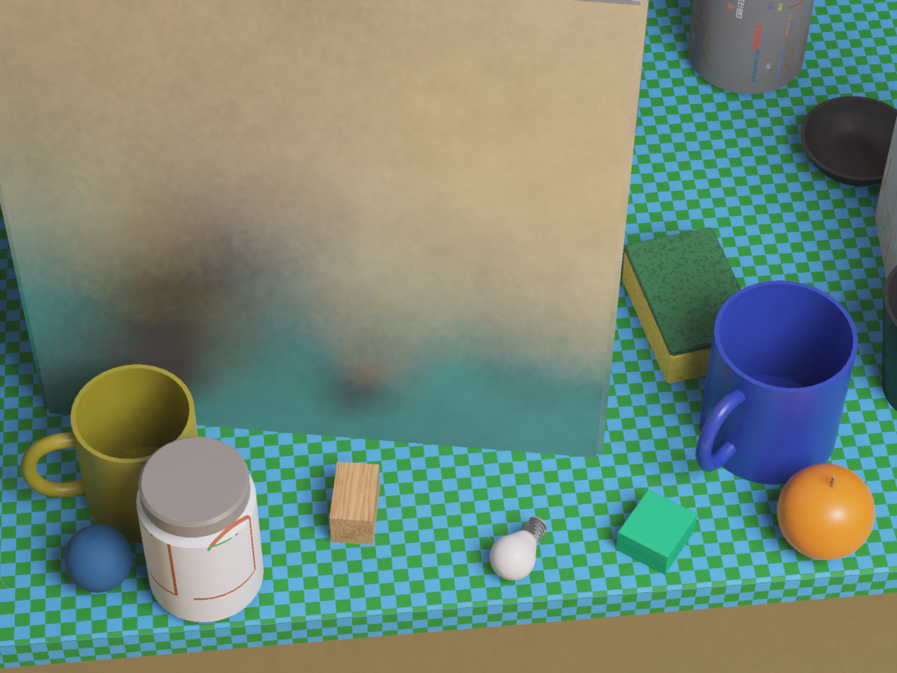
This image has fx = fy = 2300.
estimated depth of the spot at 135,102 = 1.31 m
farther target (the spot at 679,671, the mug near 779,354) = the spot at 679,671
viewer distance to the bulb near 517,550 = 1.45 m
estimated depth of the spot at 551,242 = 1.36 m
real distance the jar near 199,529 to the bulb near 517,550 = 0.21 m
